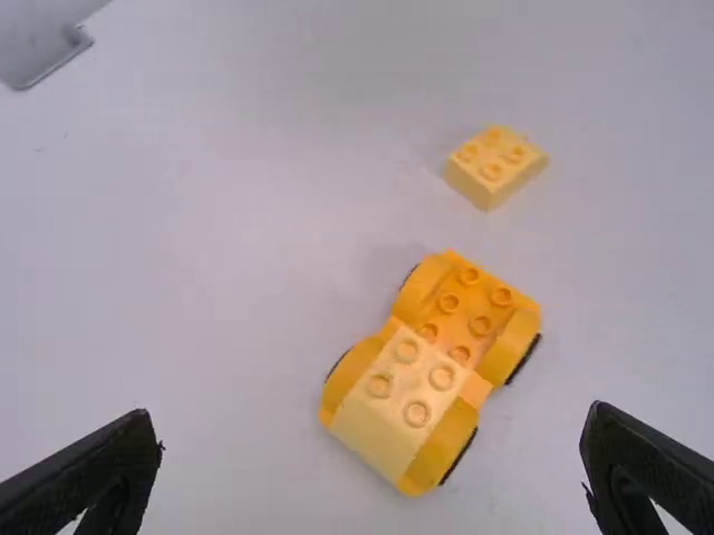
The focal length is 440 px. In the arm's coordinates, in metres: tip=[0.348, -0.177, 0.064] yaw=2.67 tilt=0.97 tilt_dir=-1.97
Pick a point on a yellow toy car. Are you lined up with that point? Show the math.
Yellow toy car: at (406, 378)
Where the gripper would land if lowered vertically: (388, 460)
Error right in the image ≈ 0.007 m
Error up in the image ≈ 0.027 m
Image right, in the arm's axes = (cos(yaw), sin(yaw)) = (cos(2.67), sin(2.67)) = (-0.891, 0.454)
Image up, in the arm's axes = (-sin(yaw), cos(yaw)) = (-0.454, -0.891)
Move = error right × image right + error up × image up = 0.007 × (-0.891, 0.454) + 0.027 × (-0.454, -0.891) = (-0.018, -0.021) m
New position = tip + move = (0.348, -0.177) + (-0.018, -0.021) = (0.330, -0.198) m
Distance to move = √((-0.018)² + (-0.021)²) = 0.028 m
Lined up (within 0.02 m)? 0.028 ≥ 0.02, so no
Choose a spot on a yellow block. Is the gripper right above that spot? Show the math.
Yellow block: at (495, 168)
Where the gripper would land if lowered vertically: (388, 460)
Error right in the image ≈ 0.057 m
Error up in the image ≈ 0.137 m
Image right, in the arm's axes = (cos(yaw), sin(yaw)) = (cos(2.67), sin(2.67)) = (-0.891, 0.454)
Image up, in the arm's axes = (-sin(yaw), cos(yaw)) = (-0.454, -0.891)
Move = error right × image right + error up × image up = 0.057 × (-0.891, 0.454) + 0.137 × (-0.454, -0.891) = (-0.113, -0.096) m
New position = tip + move = (0.348, -0.177) + (-0.113, -0.096) = (0.235, -0.273) m
Distance to move = √((-0.113)² + (-0.096)²) = 0.148 m
Lined up (within 0.02 m)? 0.148 ≥ 0.02, so no
